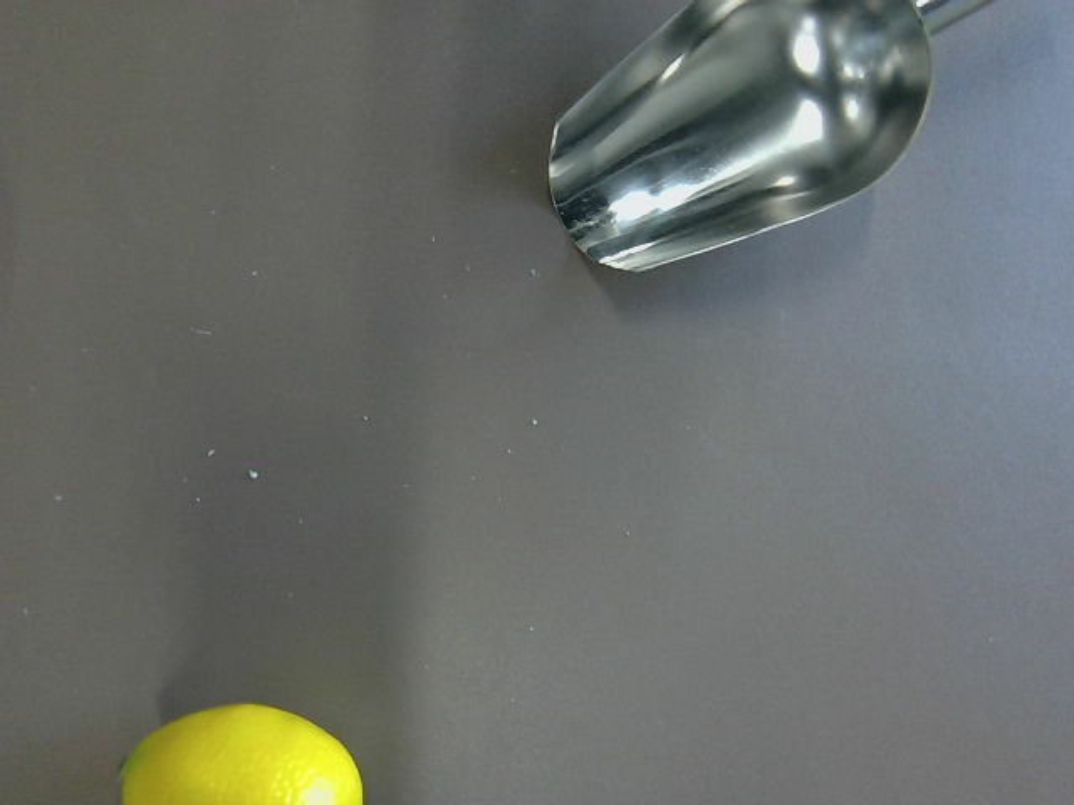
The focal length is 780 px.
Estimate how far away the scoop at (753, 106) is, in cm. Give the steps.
True size: about 14.9 cm
Endpoints: (548, 179), (928, 46)
Apparent size = sqrt((928 - 548)^2 + (179 - 46)^2) = 403 px
Depth = focal length * true size / apparent size = 780 * 14.9 / 403 = 28.8 cm
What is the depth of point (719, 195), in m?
0.31
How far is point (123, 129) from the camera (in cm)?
31.9
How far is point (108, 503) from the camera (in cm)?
32.0
